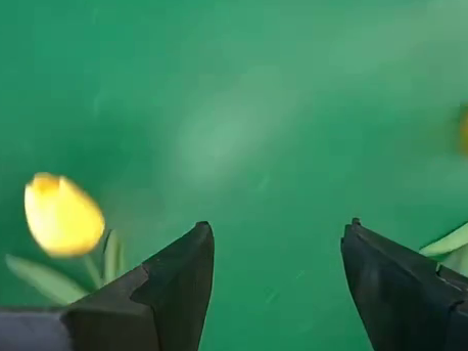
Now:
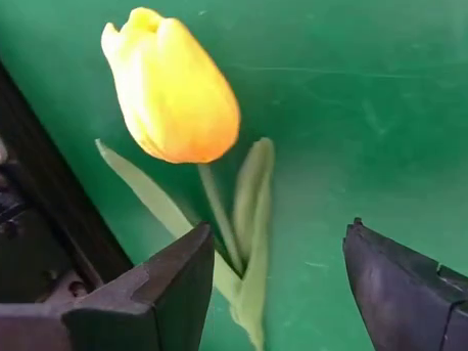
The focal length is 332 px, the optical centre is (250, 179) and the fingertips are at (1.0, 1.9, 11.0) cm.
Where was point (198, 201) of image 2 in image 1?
[81, 281]
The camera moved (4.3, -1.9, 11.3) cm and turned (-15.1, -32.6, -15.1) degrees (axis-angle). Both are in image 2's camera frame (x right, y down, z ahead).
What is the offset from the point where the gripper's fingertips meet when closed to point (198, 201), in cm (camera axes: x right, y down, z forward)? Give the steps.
Match in image 1: (81, 281)
Lens distortion: small
Corrected for the turn = (81, 281) rotated by (15.1, 32.6, 15.1) degrees = (277, 166)
Disparity in x = 277 − 198 = 79 px
Pixels from centre = 277 − 250 = 27 px
Depth = (focal length × move right − pixels from centre × move ahead) / disparity = (332 × 4.3 − 27 × 11.3) / 79 = (1427.6 − 305.1) / 79 = 1122.5 / 79 = 14.2 cm
Right of the camera = (x − centre x) × depth / focal length = (198 − 250) × 14.2 / 332 = -2.2 cm
Down from the camera = (y − centre y) × depth / focal length = (201 − 179) × 14.2 / 332 = 0.9 cm
Offset = (right, down, depth) − fingertips = (-2.2, 0.9, 14.2) − (1.0, 1.9, 11.0) = (-3.2, -1.0, 3.2) cm
If I closed now, would that point be between the fingertips? no
